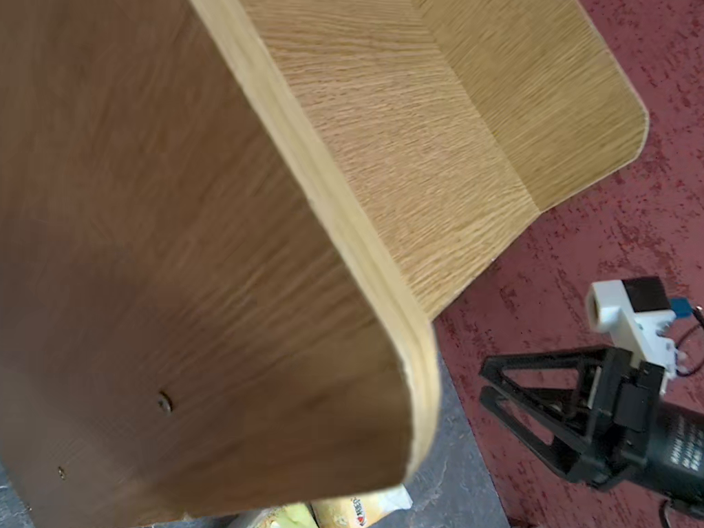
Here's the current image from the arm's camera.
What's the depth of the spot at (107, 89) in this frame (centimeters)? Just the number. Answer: 9.4
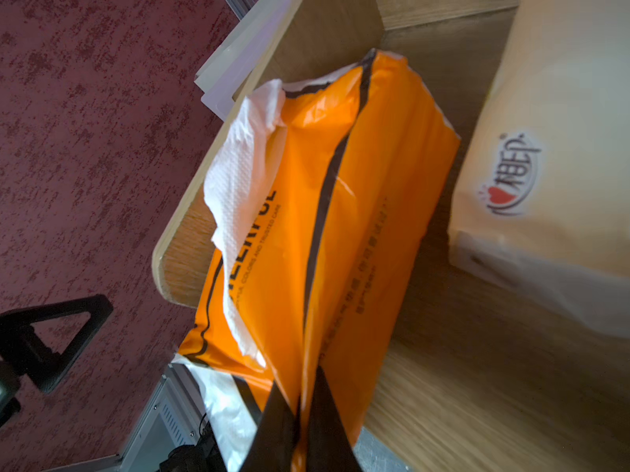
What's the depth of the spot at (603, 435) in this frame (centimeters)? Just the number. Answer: 10.1
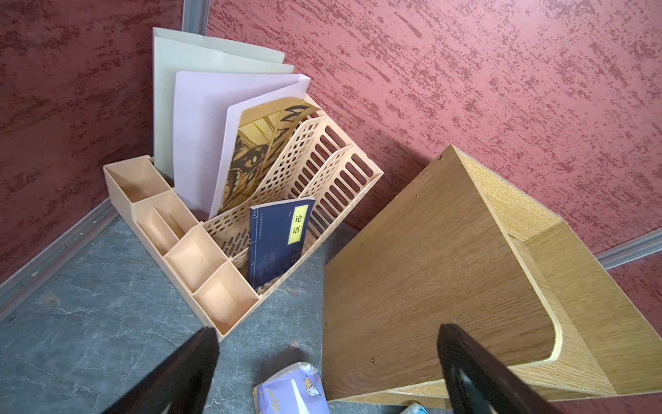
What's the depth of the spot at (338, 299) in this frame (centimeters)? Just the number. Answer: 49.3
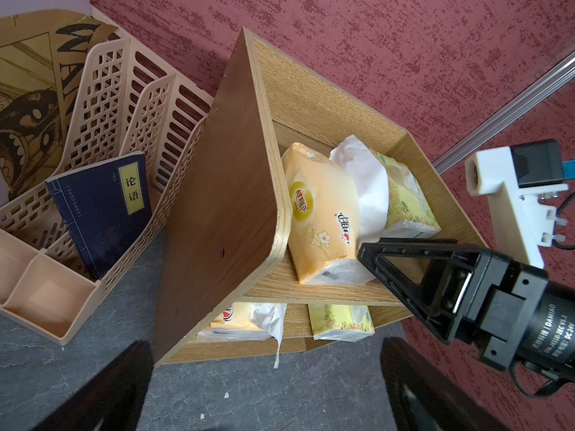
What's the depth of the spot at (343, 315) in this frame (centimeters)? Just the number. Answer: 36.7
